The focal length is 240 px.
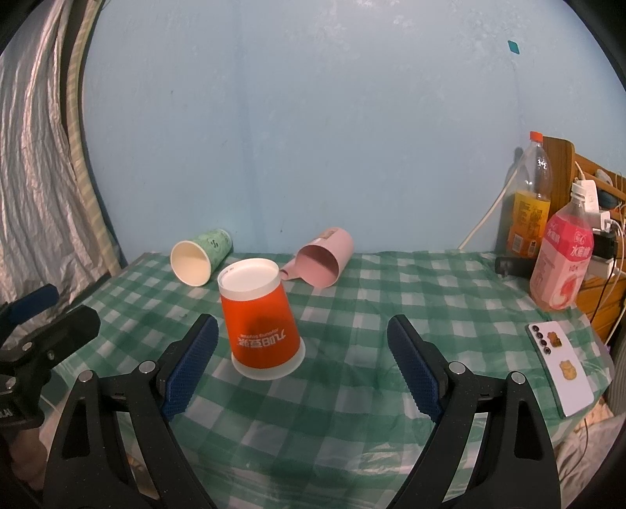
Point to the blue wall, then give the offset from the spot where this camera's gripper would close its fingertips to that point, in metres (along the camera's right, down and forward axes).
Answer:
(313, 117), offset (0.015, -0.280, 0.251)

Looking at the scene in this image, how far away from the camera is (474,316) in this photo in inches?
10.70

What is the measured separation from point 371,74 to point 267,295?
0.397 metres

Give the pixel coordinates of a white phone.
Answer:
(563,368)

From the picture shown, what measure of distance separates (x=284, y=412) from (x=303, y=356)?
7.3 centimetres

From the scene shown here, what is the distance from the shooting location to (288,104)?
375mm

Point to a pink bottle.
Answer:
[561, 258]

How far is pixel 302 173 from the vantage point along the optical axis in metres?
0.432

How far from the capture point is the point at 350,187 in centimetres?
42.8

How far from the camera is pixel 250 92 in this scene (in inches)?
14.63

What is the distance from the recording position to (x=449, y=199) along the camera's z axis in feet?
1.307

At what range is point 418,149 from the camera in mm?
370

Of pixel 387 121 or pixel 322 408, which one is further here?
pixel 387 121

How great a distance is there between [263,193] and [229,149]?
11.4cm

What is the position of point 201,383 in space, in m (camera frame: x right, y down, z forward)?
(-0.113, 0.143, 0.224)

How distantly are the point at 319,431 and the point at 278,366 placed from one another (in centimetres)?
8.1

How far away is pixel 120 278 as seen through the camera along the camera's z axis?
0.449m

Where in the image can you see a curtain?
(35, 164)

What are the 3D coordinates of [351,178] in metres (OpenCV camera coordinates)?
(0.087, -0.140, 0.420)

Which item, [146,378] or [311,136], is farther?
[311,136]

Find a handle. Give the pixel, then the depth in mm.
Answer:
[290,270], 401 mm

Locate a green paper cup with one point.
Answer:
(200,256)

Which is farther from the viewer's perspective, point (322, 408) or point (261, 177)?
point (261, 177)
